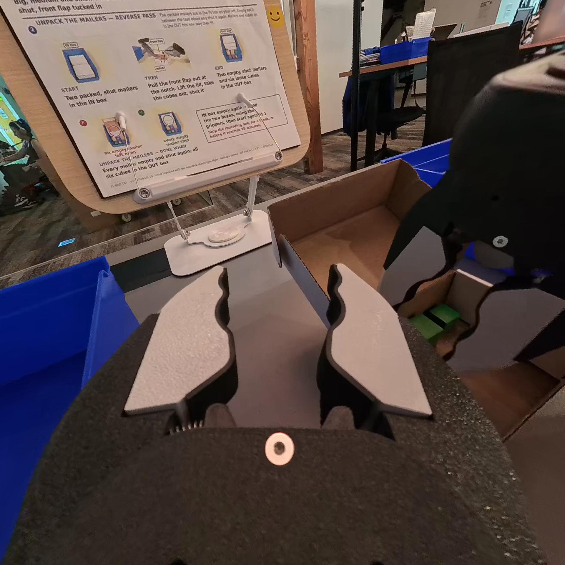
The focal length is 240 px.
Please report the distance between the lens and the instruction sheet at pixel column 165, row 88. about 29.4 centimetres
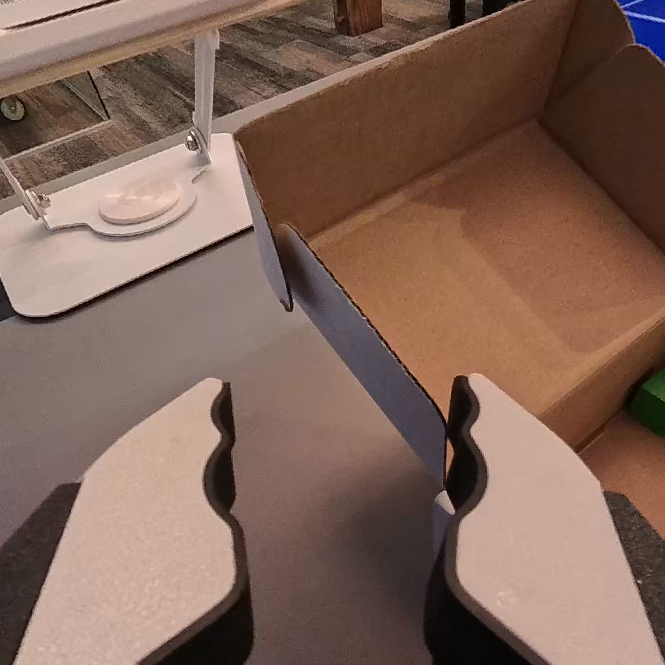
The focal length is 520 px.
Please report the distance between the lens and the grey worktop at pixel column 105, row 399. about 29.2 centimetres
